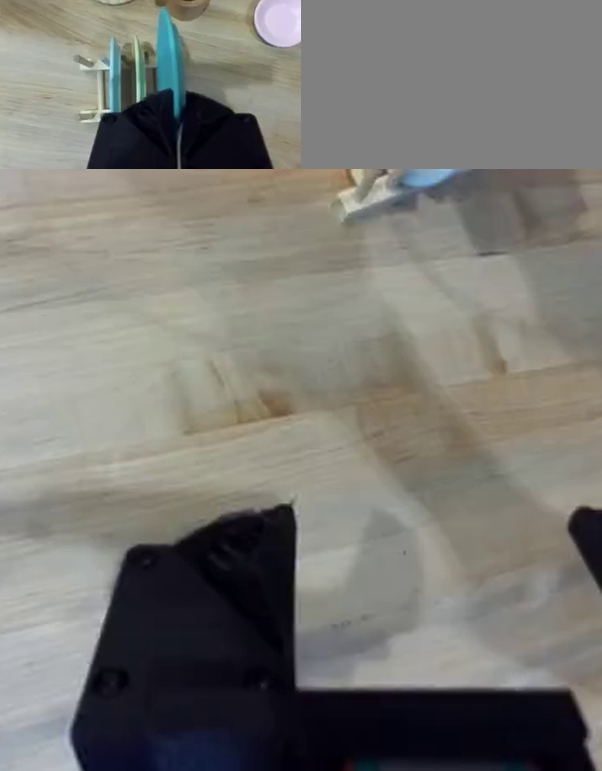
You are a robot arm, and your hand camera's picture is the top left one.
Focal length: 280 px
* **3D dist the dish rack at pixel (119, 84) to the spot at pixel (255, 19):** 0.22 m
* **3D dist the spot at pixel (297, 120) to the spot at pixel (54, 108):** 0.33 m
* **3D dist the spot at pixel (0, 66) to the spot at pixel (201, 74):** 0.27 m
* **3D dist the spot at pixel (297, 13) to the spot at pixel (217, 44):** 0.12 m
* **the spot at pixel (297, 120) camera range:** 0.37 m
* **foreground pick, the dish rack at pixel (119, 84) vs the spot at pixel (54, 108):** the dish rack at pixel (119, 84)
